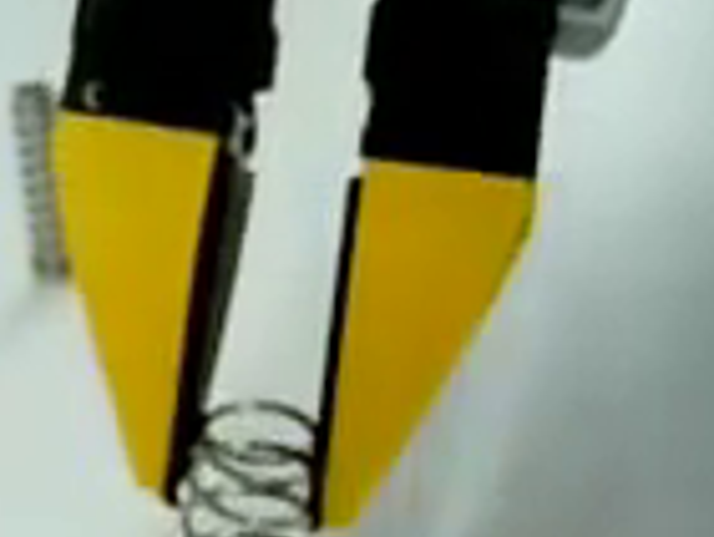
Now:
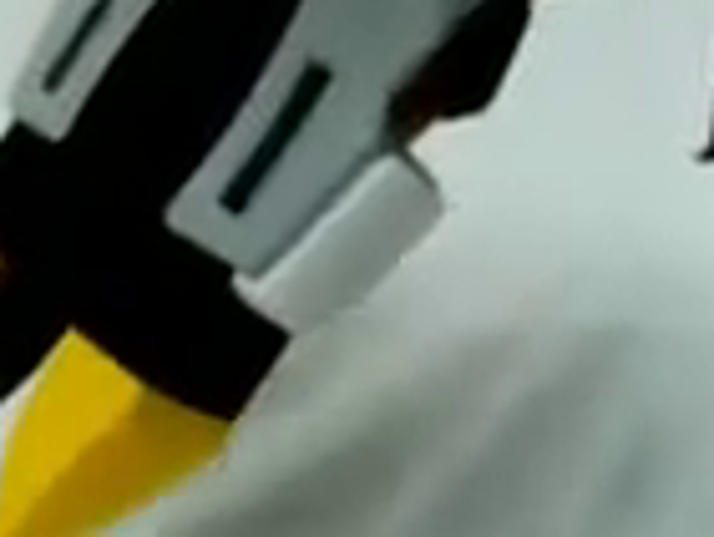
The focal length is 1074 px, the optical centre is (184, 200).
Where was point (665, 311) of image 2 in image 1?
hidden
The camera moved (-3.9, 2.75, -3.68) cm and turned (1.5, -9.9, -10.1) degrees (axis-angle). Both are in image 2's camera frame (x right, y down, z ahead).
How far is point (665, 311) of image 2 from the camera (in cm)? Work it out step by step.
In image 1: hidden, so can't triangulate
Estimated depth ≈ 29.0 cm
